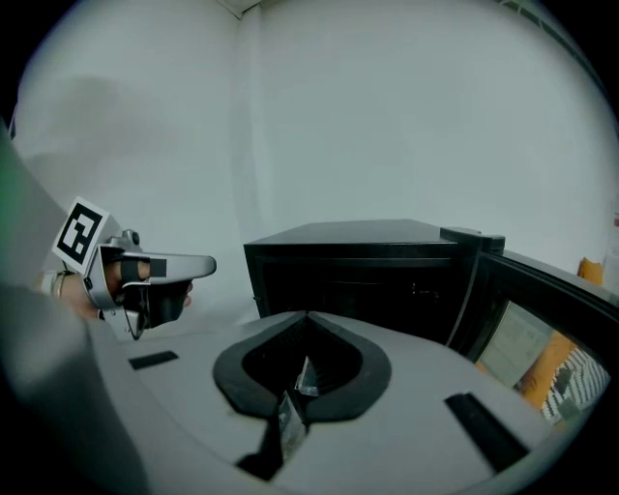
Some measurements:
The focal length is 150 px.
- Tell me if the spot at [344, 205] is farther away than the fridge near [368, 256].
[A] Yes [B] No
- A
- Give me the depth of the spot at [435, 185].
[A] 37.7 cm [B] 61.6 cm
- A
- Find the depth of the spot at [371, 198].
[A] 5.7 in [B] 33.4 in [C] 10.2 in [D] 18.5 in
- D
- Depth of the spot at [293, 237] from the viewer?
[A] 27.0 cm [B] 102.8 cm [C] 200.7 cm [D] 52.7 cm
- A
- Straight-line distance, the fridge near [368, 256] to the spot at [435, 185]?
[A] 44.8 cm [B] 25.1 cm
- A
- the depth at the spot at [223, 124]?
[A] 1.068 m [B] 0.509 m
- B
